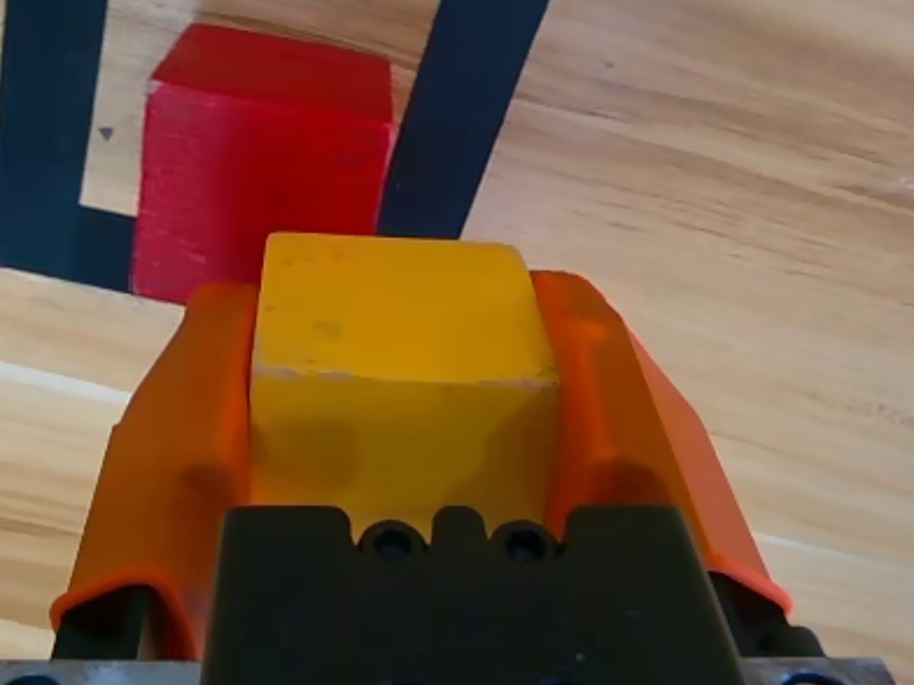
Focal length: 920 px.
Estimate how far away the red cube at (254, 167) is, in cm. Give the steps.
Actual span ≈ 4.0 cm
Opposite edges: (140, 158), (386, 178)
Apparent span = sqrt((386 - 140)^2 + (178 - 158)^2) = 247 px
Distance from the camera = focal length * actual span / apparent span = 920 * 4.0 / 247 = 14.9 cm
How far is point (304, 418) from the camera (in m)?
0.119
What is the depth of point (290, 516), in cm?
8.2
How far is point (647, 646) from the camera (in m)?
0.070
